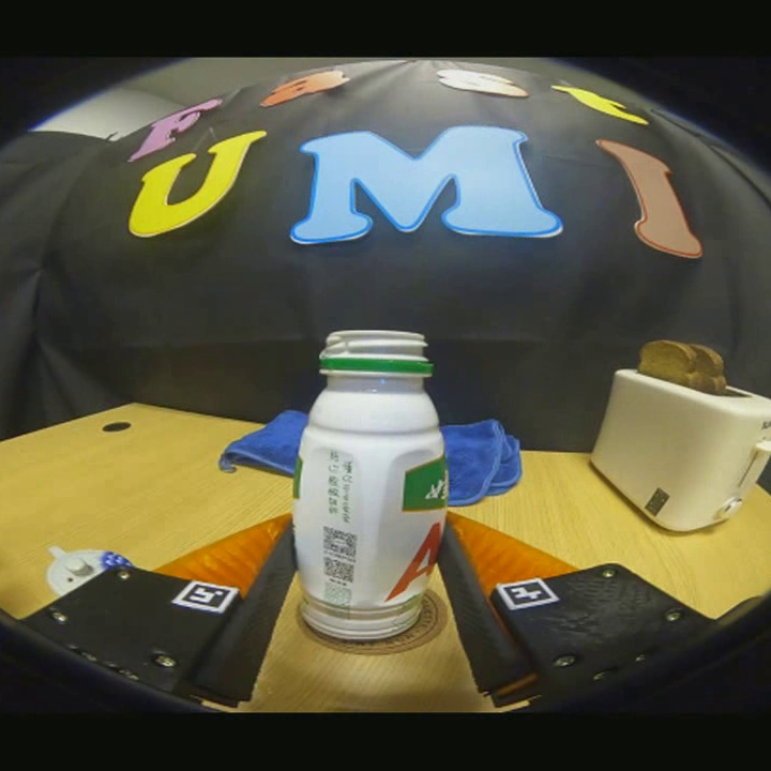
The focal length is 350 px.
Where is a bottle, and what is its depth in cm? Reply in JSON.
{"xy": [368, 510], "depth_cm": 10.7}
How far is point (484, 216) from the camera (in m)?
0.356
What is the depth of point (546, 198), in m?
0.320
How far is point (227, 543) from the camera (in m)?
0.113
